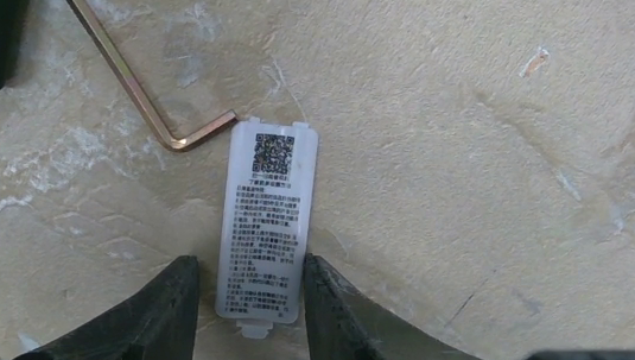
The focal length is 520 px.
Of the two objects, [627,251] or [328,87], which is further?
[627,251]

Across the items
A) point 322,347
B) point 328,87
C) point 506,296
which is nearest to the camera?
point 322,347

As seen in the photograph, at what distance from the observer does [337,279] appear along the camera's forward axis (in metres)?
0.122

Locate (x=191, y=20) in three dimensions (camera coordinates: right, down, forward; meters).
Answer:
(-0.034, -0.043, 0.135)

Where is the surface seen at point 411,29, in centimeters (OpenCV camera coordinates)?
(2.5, -4.1, 14.3)

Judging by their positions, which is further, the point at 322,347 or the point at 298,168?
the point at 298,168

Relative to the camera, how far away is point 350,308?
101mm

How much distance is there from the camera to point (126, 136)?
0.139 metres

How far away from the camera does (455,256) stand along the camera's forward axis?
159mm

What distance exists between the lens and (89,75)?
0.134 meters

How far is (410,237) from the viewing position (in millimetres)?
156

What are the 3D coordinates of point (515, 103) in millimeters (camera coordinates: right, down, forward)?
(55, -21, 151)

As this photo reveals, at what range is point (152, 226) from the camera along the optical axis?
145 mm

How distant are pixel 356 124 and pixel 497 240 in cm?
5.5

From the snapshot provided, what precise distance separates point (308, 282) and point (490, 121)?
0.224 feet

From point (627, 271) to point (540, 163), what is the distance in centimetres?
4.5

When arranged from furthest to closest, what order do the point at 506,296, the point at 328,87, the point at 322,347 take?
the point at 506,296 > the point at 328,87 > the point at 322,347

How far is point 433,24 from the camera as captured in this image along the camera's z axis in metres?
0.143

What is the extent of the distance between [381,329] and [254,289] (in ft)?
0.222

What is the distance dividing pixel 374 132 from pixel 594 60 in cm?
6.3

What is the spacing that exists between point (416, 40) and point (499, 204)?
53mm

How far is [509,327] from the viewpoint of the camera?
16.6 centimetres

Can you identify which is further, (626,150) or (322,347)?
(626,150)
